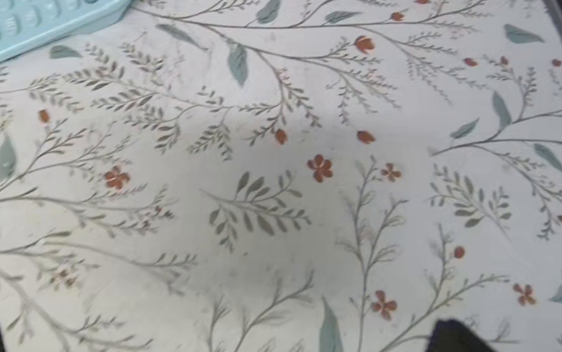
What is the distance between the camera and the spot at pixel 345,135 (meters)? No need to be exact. around 0.30 meters
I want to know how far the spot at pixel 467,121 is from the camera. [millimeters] around 325 millimeters
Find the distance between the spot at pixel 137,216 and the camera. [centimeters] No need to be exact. around 25 centimeters
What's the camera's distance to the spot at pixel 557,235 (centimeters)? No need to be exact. around 31 centimeters
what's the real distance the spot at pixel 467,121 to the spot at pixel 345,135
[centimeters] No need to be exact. around 9 centimeters
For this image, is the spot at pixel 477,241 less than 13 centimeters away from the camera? no
